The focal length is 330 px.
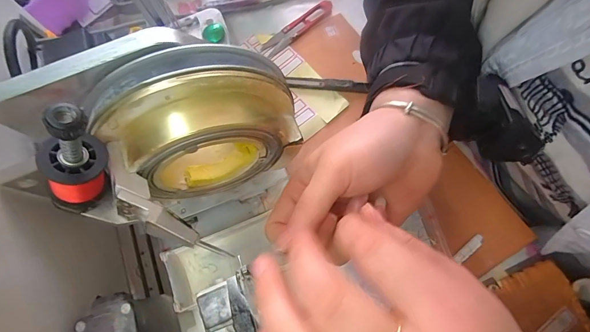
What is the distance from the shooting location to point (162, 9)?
1.102 feet

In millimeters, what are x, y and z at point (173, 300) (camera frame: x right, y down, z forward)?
(-98, 110, 275)

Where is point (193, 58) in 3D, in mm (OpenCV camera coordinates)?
(-50, -53, 167)

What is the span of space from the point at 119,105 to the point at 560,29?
24.0 cm

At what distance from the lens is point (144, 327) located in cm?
22.3

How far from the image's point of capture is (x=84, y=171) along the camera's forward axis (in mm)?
157

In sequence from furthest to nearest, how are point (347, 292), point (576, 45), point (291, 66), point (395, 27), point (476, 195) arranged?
1. point (291, 66)
2. point (476, 195)
3. point (395, 27)
4. point (576, 45)
5. point (347, 292)

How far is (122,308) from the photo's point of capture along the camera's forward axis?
0.726ft

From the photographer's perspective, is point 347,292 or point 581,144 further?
point 581,144

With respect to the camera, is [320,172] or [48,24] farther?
[48,24]

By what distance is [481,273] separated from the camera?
0.30m

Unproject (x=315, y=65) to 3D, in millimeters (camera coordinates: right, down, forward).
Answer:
(24, -117, 386)

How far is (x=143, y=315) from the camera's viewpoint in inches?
8.92

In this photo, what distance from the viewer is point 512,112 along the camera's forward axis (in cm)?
21.3

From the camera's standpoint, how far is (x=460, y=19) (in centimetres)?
24.0

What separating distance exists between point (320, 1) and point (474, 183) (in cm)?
27.8

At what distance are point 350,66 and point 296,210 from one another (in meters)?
0.24

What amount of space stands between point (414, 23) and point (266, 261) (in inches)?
7.98

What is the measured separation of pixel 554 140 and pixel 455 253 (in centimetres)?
13.1

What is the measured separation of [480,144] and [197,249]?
25.5 cm

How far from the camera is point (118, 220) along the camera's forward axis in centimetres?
18.9

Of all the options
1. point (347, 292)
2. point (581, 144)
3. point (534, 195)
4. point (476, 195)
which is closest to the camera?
point (347, 292)
